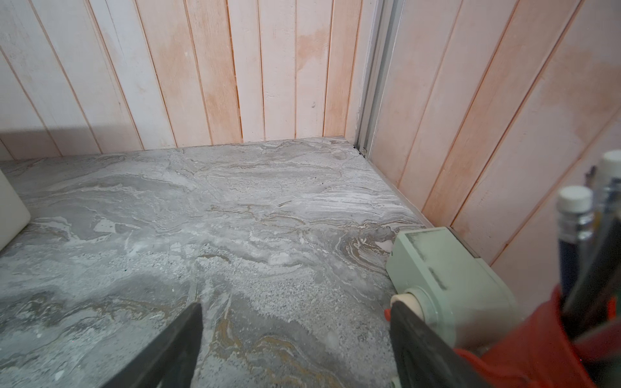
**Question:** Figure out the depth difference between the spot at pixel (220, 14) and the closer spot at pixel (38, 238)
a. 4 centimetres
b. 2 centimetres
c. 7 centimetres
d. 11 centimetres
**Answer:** d

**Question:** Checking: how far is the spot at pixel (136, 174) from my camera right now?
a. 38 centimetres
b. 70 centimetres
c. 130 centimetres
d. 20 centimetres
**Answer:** a

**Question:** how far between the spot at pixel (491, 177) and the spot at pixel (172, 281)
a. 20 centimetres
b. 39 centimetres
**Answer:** b

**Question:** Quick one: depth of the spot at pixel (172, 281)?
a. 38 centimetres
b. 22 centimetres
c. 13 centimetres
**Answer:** b

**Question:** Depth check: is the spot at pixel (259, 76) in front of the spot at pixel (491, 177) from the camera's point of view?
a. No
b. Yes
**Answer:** a

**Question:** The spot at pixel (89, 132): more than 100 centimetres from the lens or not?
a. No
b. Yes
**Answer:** a

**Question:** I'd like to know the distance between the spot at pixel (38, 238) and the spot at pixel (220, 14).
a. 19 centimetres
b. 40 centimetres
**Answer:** b

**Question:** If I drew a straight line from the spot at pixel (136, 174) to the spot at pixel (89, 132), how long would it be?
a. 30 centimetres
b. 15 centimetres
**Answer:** b

